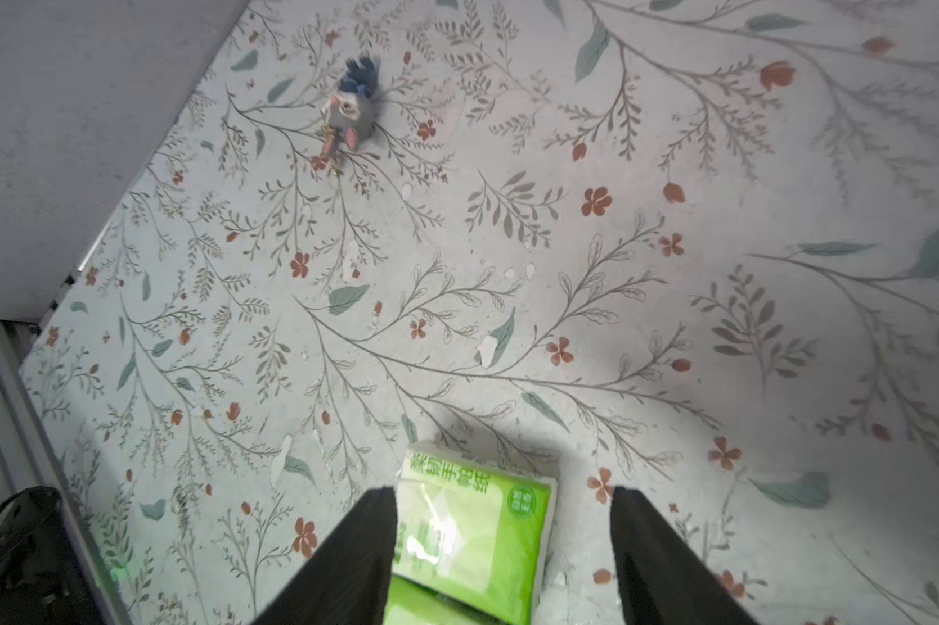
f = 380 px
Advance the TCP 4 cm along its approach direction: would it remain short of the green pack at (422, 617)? no
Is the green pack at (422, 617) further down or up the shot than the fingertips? down
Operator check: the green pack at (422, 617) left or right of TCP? left
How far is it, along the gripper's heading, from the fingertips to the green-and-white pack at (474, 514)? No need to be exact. around 0.05 m
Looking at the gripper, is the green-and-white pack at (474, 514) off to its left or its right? left
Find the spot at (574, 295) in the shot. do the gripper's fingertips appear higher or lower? lower
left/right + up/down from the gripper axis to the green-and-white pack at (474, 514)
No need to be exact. 0.01 m left, 0.07 m down
